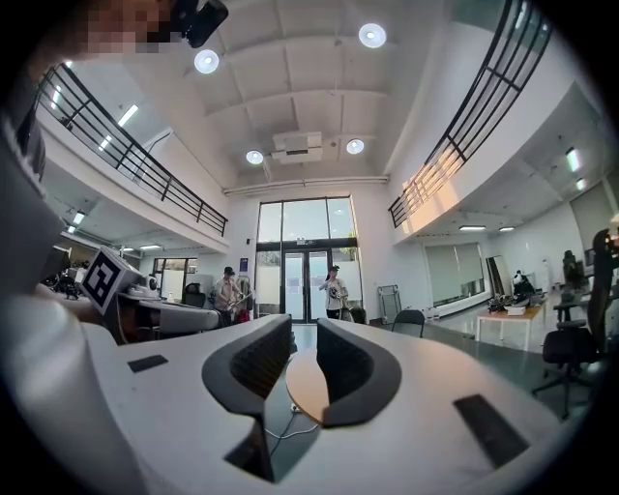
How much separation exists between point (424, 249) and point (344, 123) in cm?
464.8

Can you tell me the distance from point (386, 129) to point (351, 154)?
1517mm

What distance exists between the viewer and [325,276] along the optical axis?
4361mm

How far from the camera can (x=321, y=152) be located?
3.758 m

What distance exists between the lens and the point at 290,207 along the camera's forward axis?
16.486 feet

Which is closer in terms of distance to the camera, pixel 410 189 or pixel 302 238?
pixel 410 189

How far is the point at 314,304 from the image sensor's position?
13.719 feet

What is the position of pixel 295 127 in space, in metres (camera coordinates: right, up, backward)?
(-0.319, 3.567, -3.604)

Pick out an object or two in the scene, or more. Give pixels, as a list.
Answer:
- table (305, 386)

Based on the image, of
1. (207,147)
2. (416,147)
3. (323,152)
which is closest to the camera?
(416,147)

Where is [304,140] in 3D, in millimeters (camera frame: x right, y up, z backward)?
(-53, 2733, -3251)

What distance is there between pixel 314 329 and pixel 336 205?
3959 mm

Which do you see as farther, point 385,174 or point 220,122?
point 385,174

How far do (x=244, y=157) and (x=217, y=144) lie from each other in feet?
3.426

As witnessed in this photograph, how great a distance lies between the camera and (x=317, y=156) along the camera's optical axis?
389.9cm

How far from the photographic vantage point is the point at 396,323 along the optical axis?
5.498 ft

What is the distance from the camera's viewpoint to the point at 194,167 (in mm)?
3290

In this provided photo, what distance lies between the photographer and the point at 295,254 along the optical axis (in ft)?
15.102
